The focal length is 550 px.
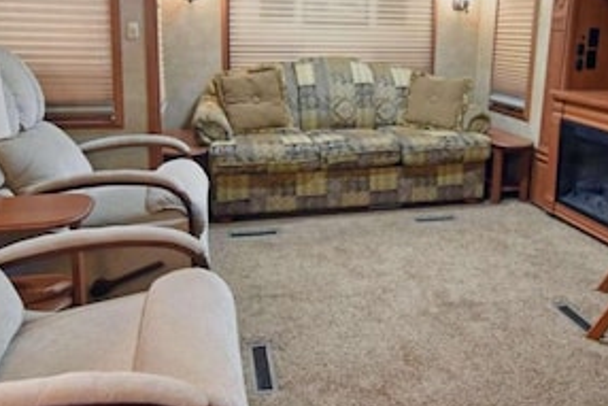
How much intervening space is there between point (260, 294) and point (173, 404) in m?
1.69

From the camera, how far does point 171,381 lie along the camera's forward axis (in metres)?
1.06

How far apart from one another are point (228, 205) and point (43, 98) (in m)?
1.24

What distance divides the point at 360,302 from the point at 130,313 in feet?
4.20

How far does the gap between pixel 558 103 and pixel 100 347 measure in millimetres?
3166

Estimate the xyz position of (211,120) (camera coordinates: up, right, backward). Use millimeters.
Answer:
(569, -591, -3681)

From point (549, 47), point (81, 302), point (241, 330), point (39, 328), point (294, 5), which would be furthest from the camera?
point (294, 5)

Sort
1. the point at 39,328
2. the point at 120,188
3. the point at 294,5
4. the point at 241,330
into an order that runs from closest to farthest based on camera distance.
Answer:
the point at 39,328 → the point at 241,330 → the point at 120,188 → the point at 294,5

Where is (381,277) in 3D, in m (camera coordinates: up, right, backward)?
(-0.36, 0.41, -2.86)

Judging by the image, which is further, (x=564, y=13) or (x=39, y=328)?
(x=564, y=13)

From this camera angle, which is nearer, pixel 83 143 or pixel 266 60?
pixel 83 143

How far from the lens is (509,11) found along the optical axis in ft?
13.5

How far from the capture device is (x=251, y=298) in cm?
269

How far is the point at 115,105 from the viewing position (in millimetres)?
3356

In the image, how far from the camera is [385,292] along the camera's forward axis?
2712 millimetres

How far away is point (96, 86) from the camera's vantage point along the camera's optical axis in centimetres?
332

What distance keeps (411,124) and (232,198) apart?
60.3 inches

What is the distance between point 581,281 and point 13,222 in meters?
2.53

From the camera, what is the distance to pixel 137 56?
3259 mm

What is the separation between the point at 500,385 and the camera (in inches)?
79.5

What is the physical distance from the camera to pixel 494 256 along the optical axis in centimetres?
308

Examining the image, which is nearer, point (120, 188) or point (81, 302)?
point (81, 302)

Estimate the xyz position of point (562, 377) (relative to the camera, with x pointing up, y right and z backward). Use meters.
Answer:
(-0.63, 0.96, -2.05)
